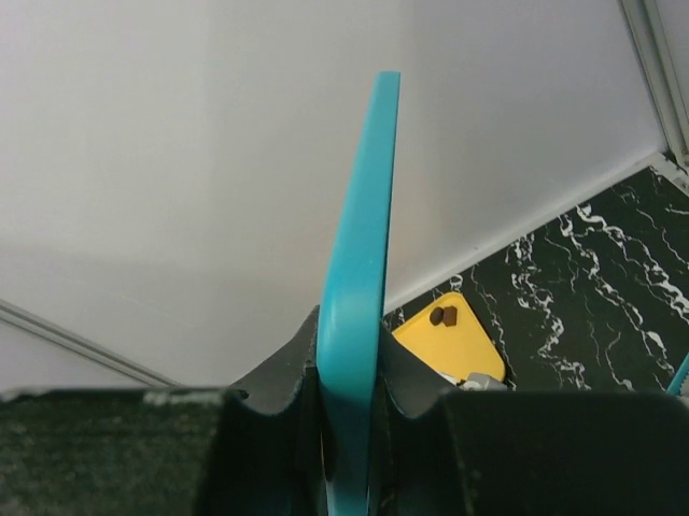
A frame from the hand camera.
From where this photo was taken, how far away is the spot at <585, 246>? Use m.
0.683
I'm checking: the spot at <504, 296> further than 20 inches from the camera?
Yep.
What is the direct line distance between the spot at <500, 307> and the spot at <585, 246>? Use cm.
16.8
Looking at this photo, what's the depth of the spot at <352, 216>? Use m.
0.116
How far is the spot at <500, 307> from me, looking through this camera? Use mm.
725
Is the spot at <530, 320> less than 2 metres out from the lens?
Yep.
